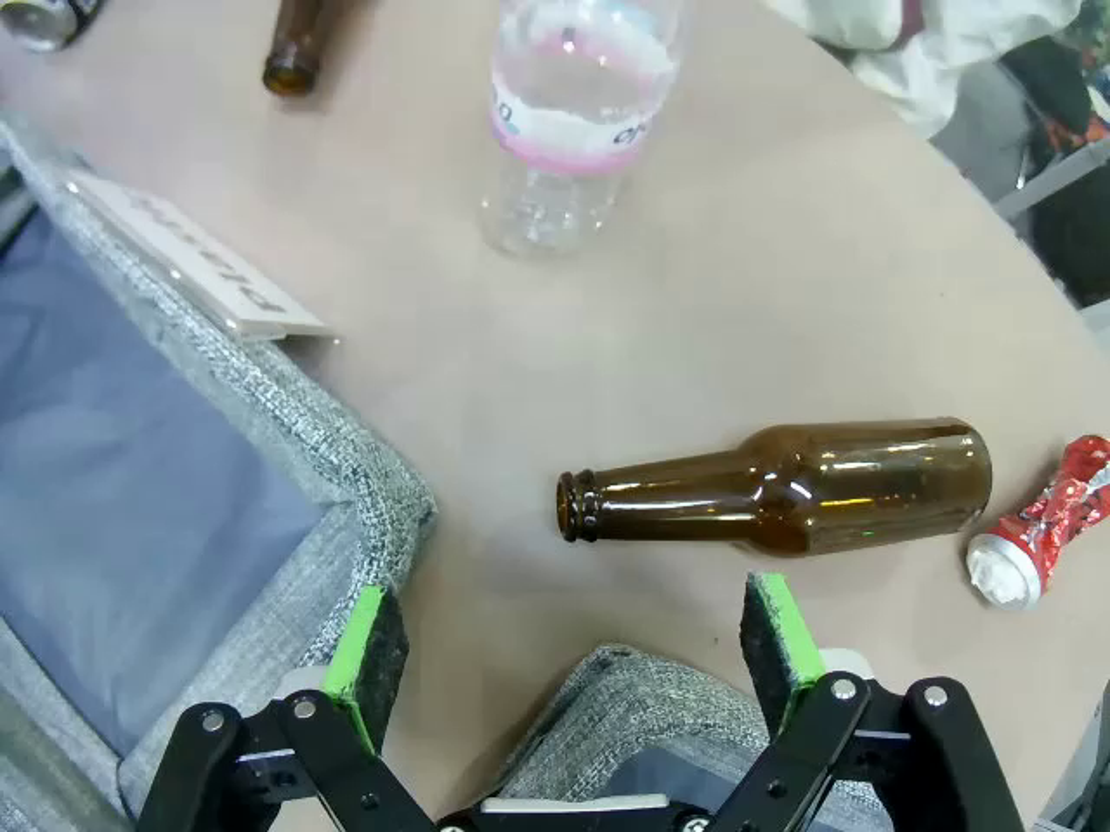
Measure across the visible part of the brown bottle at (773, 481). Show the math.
True size ≈ 5.0 cm
Edge pixels: (771, 427), (776, 554)
Size in the image = √((776 − 771)² + (554 − 427)²) = 127 px
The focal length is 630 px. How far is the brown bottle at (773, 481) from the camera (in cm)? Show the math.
Distance from the camera = focal length × true size / size in the image = 630 × 5.0 / 127 = 24.8 cm
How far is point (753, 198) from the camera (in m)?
0.292
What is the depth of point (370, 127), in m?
0.268
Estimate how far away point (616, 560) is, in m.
0.258
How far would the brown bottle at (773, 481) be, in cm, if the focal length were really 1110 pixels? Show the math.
Distance from the camera = focal length × true size / size in the image = 1110 × 5.0 / 127 = 43.7 cm
